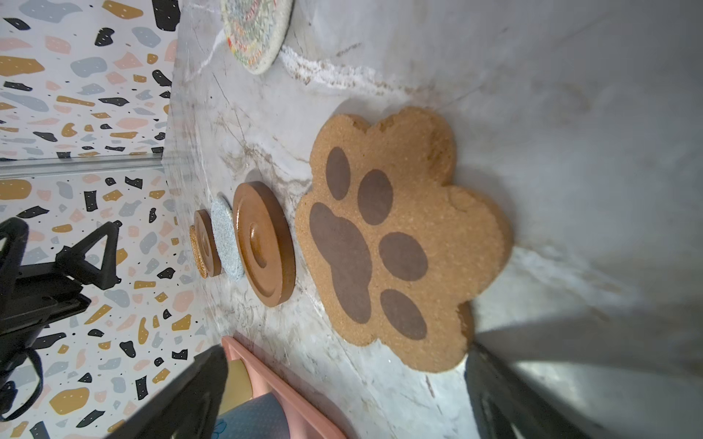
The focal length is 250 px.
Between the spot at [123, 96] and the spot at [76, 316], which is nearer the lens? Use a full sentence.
Between the spot at [76, 316] and the spot at [123, 96], the one more in the foreground is the spot at [123, 96].
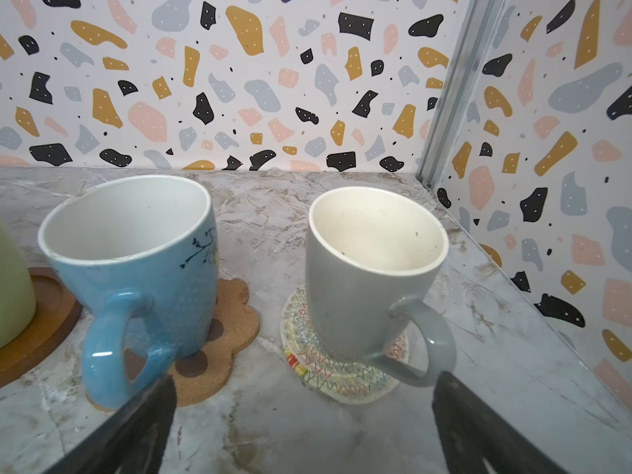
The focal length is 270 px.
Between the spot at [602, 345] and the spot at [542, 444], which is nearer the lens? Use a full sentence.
Between the spot at [542, 444] and the spot at [602, 345], the one more in the foreground is the spot at [542, 444].
